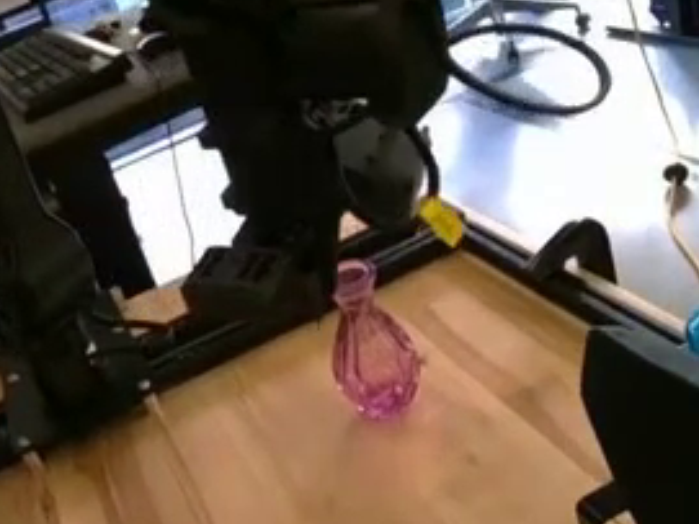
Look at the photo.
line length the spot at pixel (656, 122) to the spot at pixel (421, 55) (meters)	2.649
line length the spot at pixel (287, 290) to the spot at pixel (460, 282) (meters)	0.330
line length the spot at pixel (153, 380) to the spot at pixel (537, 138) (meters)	2.468
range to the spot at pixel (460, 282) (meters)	0.741
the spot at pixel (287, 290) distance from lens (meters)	0.434
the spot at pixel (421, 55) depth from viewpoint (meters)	0.388
